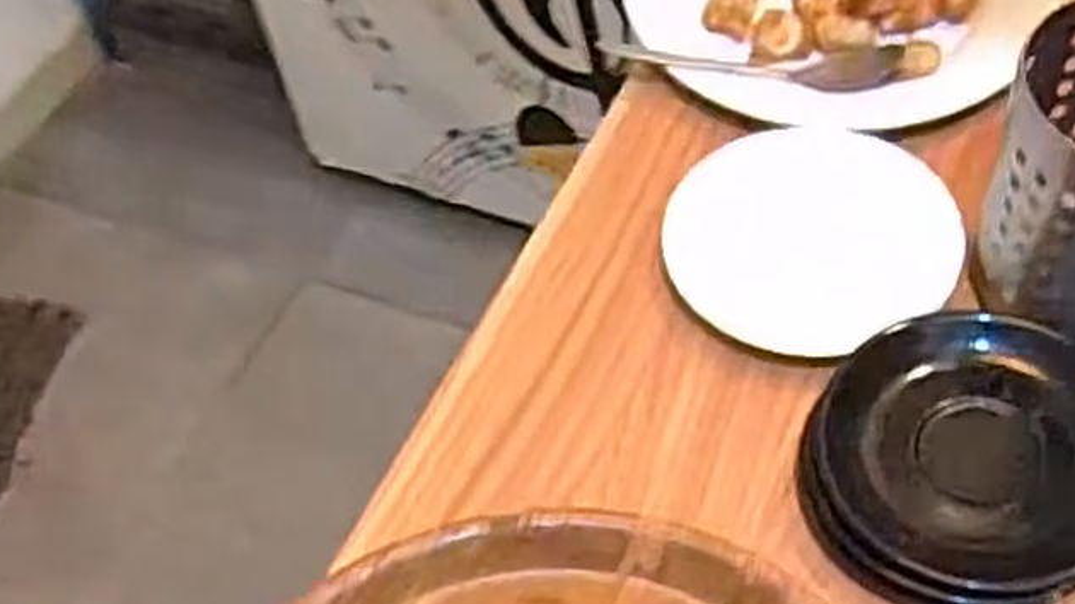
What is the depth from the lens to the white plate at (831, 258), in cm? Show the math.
Edge pixels: (659, 243), (967, 243)
True size parallel to the image plane ≈ 15.7 cm
Size in pixels = 967 - 659 = 308 px
Focal length ≈ 1280 px
Distance = focal length × true size / size in pixels = 1280 × 15.7 / 308 = 65.2 cm
